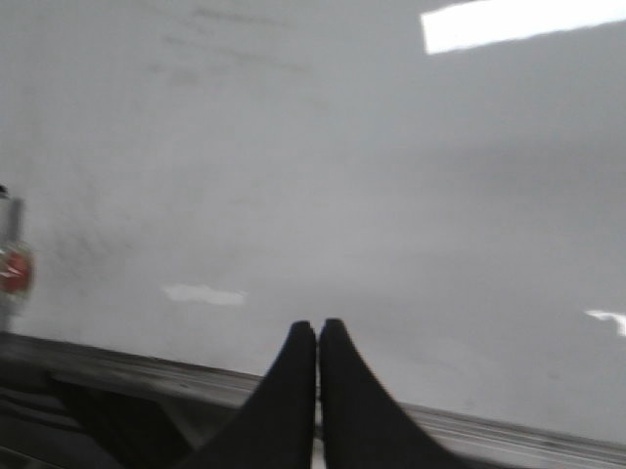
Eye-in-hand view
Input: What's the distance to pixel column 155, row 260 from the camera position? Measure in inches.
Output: 12.0
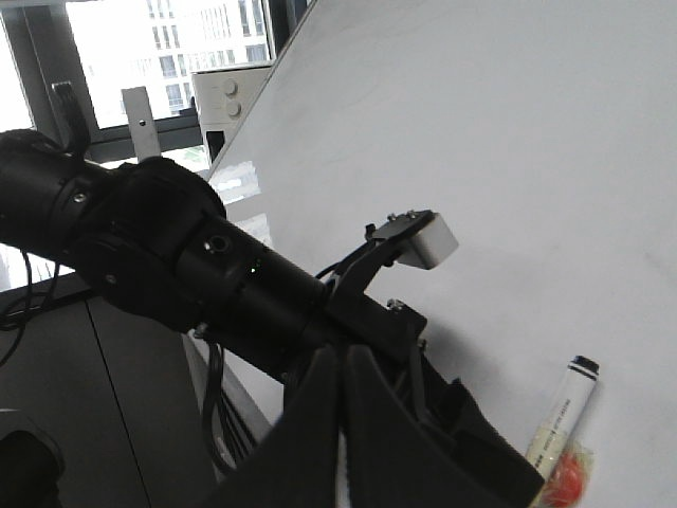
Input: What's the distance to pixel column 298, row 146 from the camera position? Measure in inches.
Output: 27.9
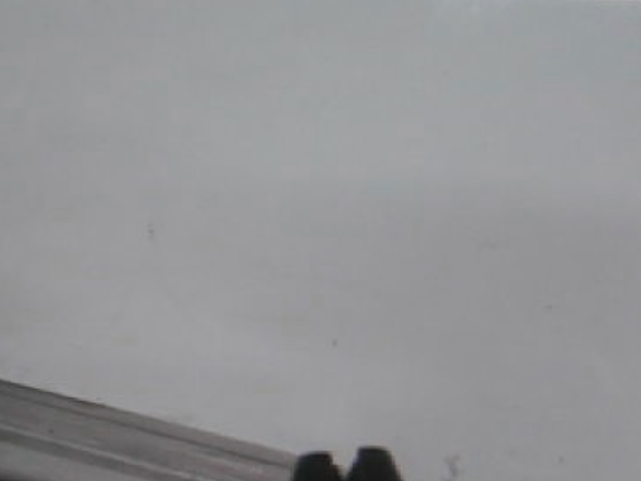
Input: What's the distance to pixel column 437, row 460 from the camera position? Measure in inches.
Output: 6.3
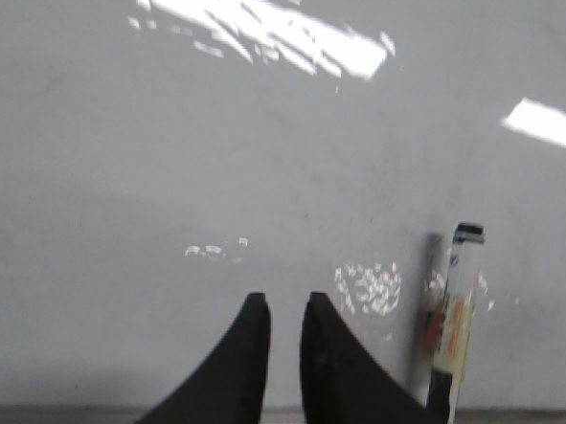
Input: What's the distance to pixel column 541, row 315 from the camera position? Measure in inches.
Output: 12.9
